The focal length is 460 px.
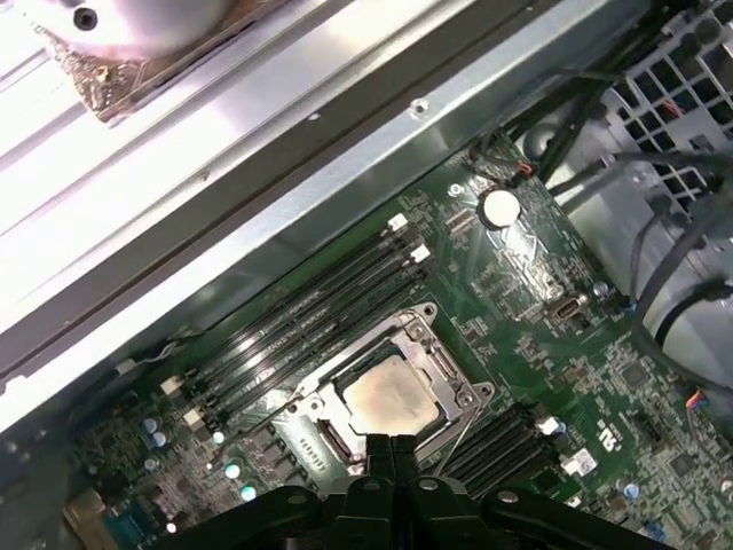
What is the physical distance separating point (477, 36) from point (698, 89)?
16.9 cm

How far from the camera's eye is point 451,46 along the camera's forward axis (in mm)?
108

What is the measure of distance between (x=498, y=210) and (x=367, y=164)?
0.16 m

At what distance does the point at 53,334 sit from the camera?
105 millimetres

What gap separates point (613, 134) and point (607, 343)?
0.418 feet

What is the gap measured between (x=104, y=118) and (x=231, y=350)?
0.16m

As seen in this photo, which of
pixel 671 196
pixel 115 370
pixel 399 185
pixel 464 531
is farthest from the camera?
pixel 671 196

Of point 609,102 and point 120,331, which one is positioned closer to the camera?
point 120,331

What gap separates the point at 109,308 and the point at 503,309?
0.21 m

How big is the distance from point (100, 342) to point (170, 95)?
225 mm

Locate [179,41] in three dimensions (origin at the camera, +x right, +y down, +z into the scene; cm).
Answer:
(-10.9, -14.1, 26.6)

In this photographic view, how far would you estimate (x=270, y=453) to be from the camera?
248 mm

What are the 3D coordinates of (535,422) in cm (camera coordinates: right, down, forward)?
(9.3, 7.7, 24.5)

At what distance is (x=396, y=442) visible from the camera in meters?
0.15

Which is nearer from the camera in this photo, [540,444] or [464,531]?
[464,531]

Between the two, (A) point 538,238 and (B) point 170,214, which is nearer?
(B) point 170,214

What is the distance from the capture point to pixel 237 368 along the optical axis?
25.2 cm

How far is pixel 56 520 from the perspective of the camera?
7.82 inches

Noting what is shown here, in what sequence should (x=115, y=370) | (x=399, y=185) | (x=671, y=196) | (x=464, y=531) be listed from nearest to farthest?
(x=464, y=531) → (x=115, y=370) → (x=399, y=185) → (x=671, y=196)

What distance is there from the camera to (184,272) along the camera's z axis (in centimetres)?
10.7

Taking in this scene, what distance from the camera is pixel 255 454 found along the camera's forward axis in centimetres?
25.3

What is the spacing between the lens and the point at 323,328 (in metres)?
0.25

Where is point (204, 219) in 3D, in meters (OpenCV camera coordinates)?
(-0.037, -0.014, 0.106)
